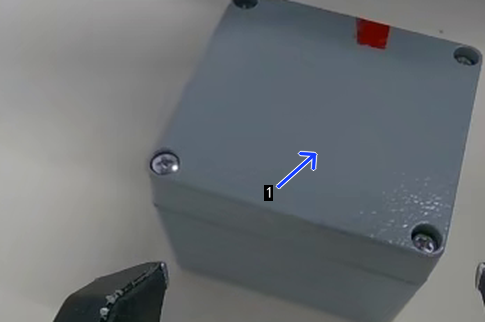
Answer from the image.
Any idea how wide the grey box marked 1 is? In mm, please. 76
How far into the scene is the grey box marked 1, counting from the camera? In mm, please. 142
